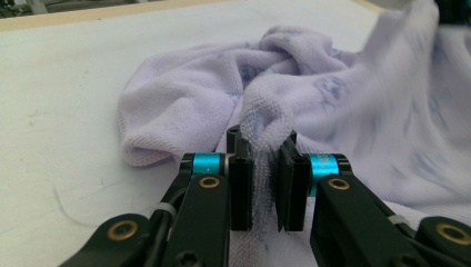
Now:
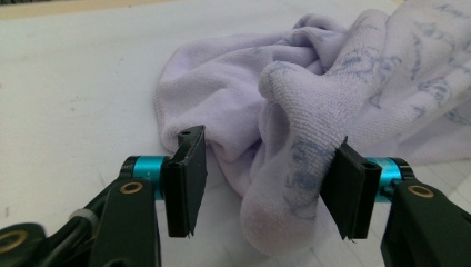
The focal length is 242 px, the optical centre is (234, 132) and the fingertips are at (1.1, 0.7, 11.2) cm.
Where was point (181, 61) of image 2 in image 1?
[148, 74]
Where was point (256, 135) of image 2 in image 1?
[215, 143]
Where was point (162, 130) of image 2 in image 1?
[122, 143]
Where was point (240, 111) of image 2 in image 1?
[199, 120]
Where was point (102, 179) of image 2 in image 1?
[57, 194]
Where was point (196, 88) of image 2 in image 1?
[156, 98]
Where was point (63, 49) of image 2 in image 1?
[26, 63]
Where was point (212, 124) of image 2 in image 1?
[168, 134]
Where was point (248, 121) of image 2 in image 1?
[208, 130]
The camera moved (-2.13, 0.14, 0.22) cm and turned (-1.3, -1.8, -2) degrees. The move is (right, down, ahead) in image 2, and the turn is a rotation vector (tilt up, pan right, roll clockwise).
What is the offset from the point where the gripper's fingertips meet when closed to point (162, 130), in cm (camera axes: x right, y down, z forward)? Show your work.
Same point in image 1: (122, 143)
Lens distortion: small
Corrected for the turn = (122, 143) rotated by (1.3, 1.8, 2) degrees = (131, 134)
Disparity in x = 131 - 162 = -31 px
Pixels from centre = 131 - 234 = -103 px
Depth = (focal length · move right - pixels from centre · move ahead) / disparity = (242 · (-2.13) - (-103) · 0.22) / (-31) = (-515.46 - (-22.66)) / (-31) = -492.8 / (-31) = 15.9 cm
Right of the camera = (x - centre x) · depth / focal length = (162 - 234) · 15.9 / 242 = -4.7 cm
Down from the camera = (y - centre y) · depth / focal length = (130 - 132) · 15.9 / 242 = -0.1 cm
Offset = (right, down, depth) - fingertips = (-4.7, -0.1, 15.9) - (1.1, 0.7, 11.2) = (-5.8, -0.8, 4.7) cm
Is that point where the fingertips would close? no
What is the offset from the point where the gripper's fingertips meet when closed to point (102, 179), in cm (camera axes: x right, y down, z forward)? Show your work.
Same point in image 1: (57, 194)
Lens distortion: small
Corrected for the turn = (57, 194) rotated by (1.3, 1.8, 2) degrees = (67, 181)
Disparity in x = 67 - 102 = -35 px
Pixels from centre = 67 - 234 = -167 px
Depth = (focal length · move right - pixels from centre · move ahead) / disparity = (242 · (-2.13) - (-167) · 0.22) / (-35) = (-515.46 - (-36.74)) / (-35) = -478.72 / (-35) = 13.7 cm
Right of the camera = (x - centre x) · depth / focal length = (102 - 234) · 13.7 / 242 = -7.5 cm
Down from the camera = (y - centre y) · depth / focal length = (179 - 132) · 13.7 / 242 = 2.7 cm
Offset = (right, down, depth) - fingertips = (-7.5, 2.7, 13.7) - (1.1, 0.7, 11.2) = (-8.6, 2.0, 2.5) cm
Is that point where the fingertips would close? no
